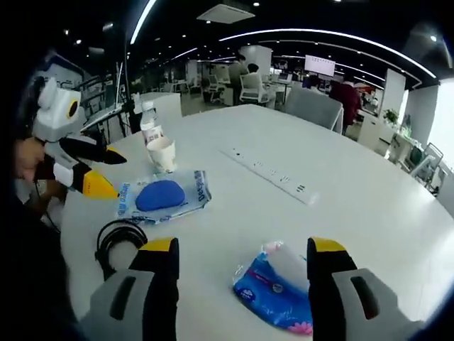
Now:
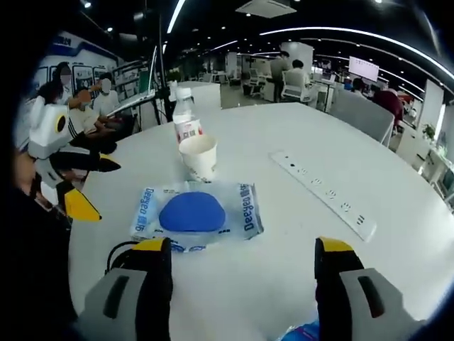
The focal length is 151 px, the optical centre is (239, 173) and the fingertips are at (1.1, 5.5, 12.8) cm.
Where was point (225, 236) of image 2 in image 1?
[185, 207]
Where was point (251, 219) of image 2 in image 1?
[202, 192]
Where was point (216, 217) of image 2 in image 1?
[178, 196]
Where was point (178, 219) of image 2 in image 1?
[149, 201]
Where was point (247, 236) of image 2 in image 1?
[200, 204]
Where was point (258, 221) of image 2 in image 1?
[207, 192]
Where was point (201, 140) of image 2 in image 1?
[162, 140]
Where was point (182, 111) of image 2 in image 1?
[147, 120]
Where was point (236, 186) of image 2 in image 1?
[191, 172]
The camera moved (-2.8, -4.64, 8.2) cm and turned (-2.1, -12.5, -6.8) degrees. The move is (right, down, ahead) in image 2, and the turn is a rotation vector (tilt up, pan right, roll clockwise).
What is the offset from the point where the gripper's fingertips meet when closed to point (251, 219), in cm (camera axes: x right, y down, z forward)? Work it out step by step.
Match in image 1: (202, 192)
Lens distortion: small
Corrected for the turn = (202, 192) rotated by (2.1, 12.5, 6.8) degrees = (234, 183)
Disparity in y = 183 - 219 = -36 px
Pixels from centre = 183 - 173 = 10 px
Depth = (focal length · move down - pixels from centre · move ahead) / disparity = (151 · (-4.64) - 10 · 8.2) / (-36) = (-700.64 - 82) / (-36) = -782.64 / (-36) = 21.7 cm
Right of the camera ≈ 1.8 cm
Down from the camera ≈ 6.8 cm
From the fingertips = (right, down, depth) - fingertips = (1.8, 6.8, 21.7) - (1.1, 5.5, 12.8) = (0.7, 1.3, 8.9) cm
Between the fingers? no
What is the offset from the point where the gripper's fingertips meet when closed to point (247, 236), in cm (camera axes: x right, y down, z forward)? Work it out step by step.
Match in image 1: (200, 204)
Lens distortion: too large to triangulate
Estimated depth ≈ 19.9 cm
Right of the camera ≈ 1.1 cm
Down from the camera ≈ 8.8 cm
From the fingertips = (right, down, depth) - fingertips = (1.1, 8.8, 19.9) - (1.1, 5.5, 12.8) = (0.0, 3.3, 7.1) cm
Between the fingers? no
